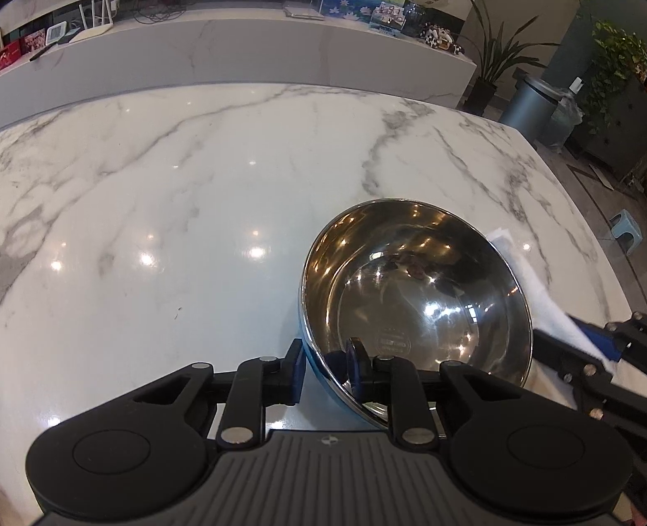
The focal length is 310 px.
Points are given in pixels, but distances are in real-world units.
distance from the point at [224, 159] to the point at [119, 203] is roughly 103 mm
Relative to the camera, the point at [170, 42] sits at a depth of 865 mm.
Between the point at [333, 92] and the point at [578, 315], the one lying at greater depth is the point at [333, 92].
